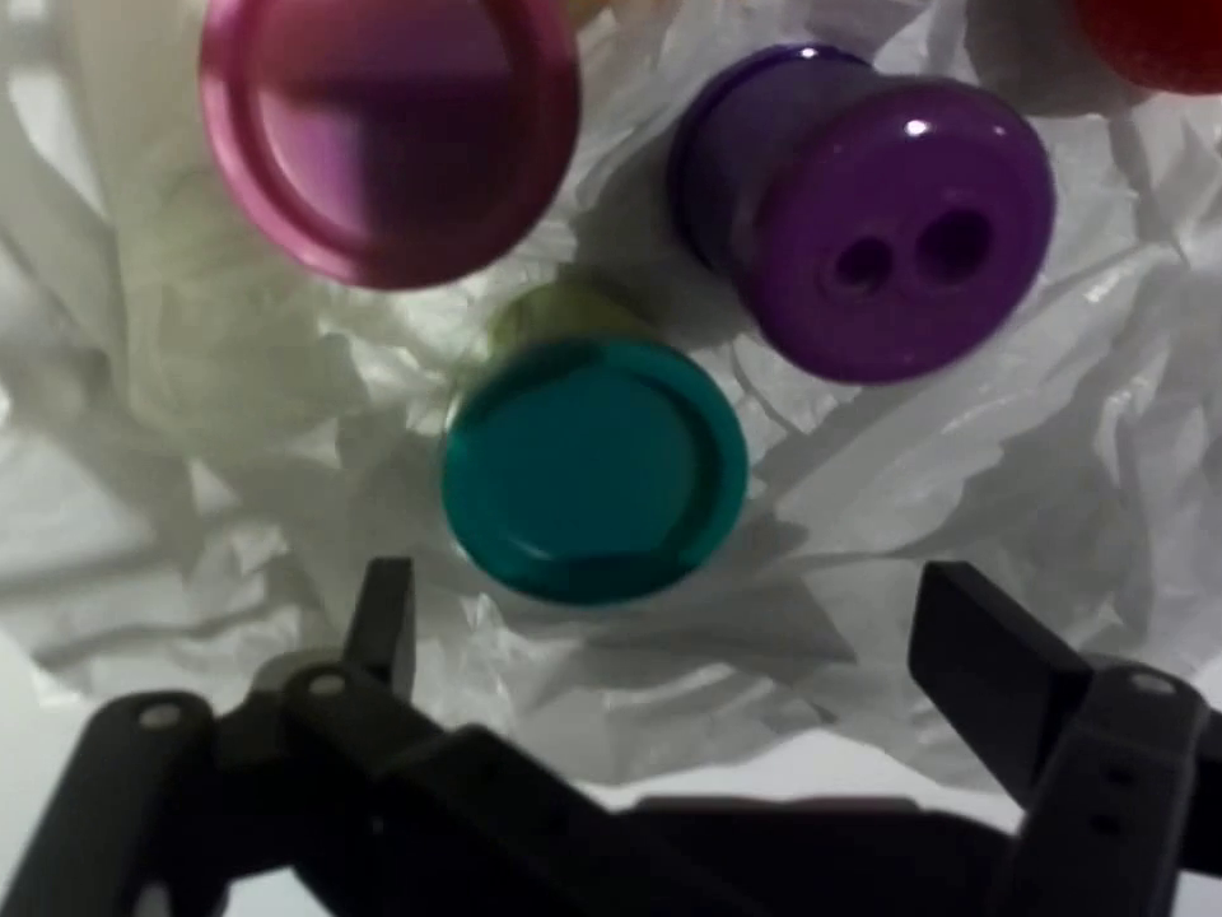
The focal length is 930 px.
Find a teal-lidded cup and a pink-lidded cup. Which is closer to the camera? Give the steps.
Teal-lidded cup: pixel (596, 473), depth: about 16.5 cm
Pink-lidded cup: pixel (391, 140), depth: about 12.5 cm
Depths: 12.5 < 16.5
Closer to the camera: pink-lidded cup
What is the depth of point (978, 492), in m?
0.211
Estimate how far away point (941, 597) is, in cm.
15.0
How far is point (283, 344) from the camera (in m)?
0.189
